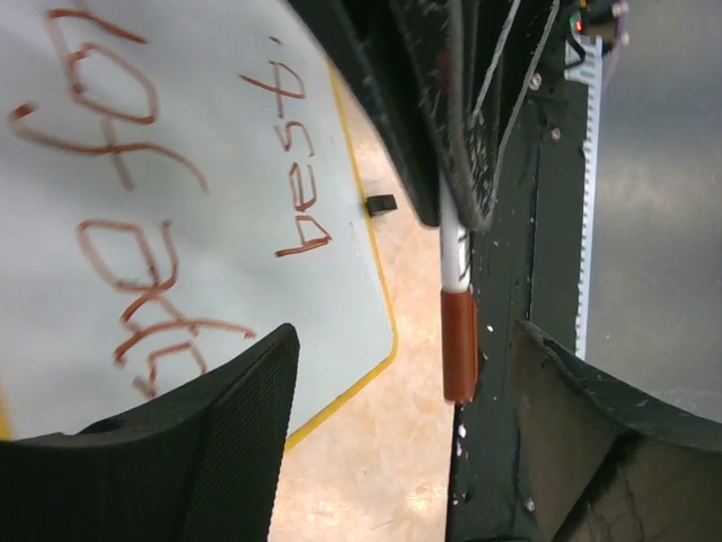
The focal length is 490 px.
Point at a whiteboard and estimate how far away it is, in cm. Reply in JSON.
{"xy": [142, 191], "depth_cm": 20.5}
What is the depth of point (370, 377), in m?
0.348
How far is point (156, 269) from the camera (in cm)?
20.4
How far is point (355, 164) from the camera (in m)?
0.413
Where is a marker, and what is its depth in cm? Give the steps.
Position in the image: (458, 307)
Edge pixels: (454, 203), (461, 404)
Apparent size = sqrt((461 - 454)^2 + (404 - 203)^2) = 201 px
True size: about 7.2 cm
Depth = focal length * true size / apparent size = 490 * 7.2 / 201 = 17.6 cm
